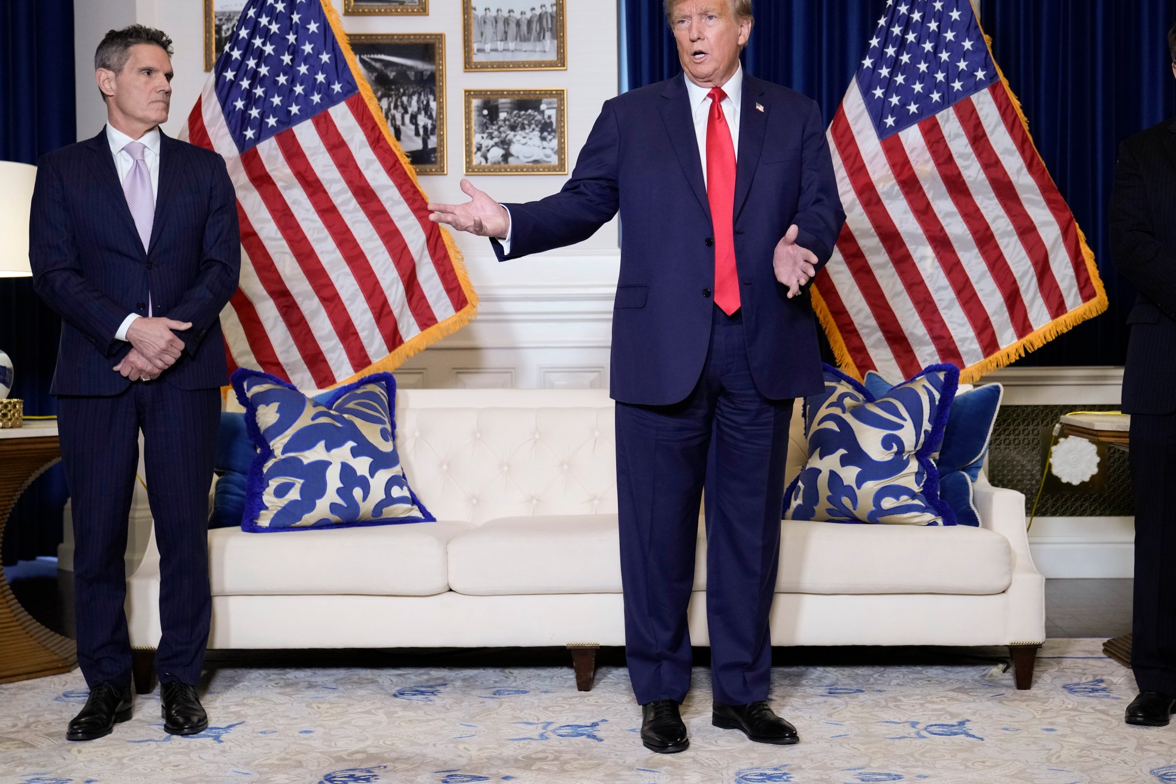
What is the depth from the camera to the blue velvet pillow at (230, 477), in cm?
322.5
